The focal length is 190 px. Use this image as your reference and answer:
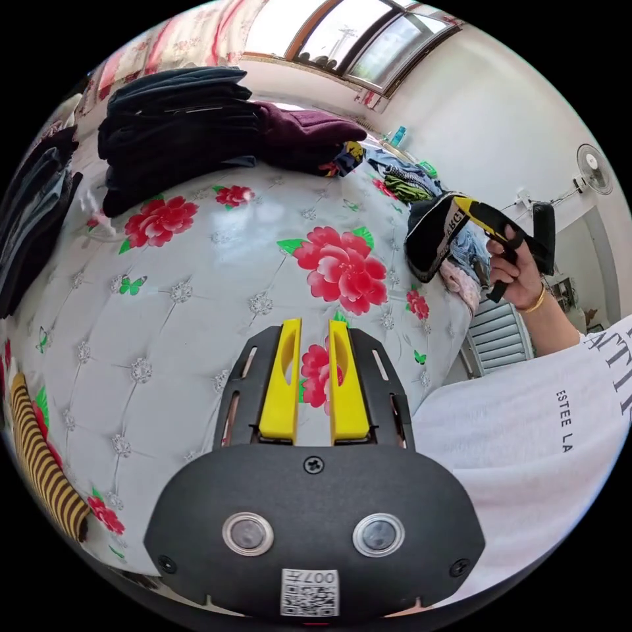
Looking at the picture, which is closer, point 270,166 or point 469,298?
point 270,166

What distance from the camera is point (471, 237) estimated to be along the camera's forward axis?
74.5 centimetres

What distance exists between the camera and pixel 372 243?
48.1 cm

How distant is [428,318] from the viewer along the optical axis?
1.562ft

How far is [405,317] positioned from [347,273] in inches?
7.10

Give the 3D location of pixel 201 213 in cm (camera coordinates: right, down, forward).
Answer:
(-25.4, -22.8, 31.1)

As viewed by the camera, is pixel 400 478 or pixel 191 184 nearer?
pixel 400 478

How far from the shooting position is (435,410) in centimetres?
31.3

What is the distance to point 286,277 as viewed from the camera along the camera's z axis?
338 millimetres

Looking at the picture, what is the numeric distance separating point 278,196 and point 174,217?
25.7 cm

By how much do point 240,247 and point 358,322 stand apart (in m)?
0.28

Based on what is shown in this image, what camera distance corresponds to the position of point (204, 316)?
259mm

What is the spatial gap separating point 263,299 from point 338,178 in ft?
1.90

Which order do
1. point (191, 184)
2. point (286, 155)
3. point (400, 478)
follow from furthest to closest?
1. point (286, 155)
2. point (191, 184)
3. point (400, 478)

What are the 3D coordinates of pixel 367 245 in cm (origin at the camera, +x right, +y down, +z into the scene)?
(13.0, -19.9, 46.8)

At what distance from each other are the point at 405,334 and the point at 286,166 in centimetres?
59.9

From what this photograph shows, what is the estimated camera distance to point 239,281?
301mm

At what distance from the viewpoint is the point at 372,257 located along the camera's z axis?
458mm

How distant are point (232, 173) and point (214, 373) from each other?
51.0 cm

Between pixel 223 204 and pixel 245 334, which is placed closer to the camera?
pixel 245 334

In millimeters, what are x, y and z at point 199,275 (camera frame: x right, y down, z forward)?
(-207, -76, 275)

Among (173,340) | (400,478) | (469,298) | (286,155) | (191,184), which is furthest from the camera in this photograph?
(469,298)

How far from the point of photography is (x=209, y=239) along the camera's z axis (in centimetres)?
30.2
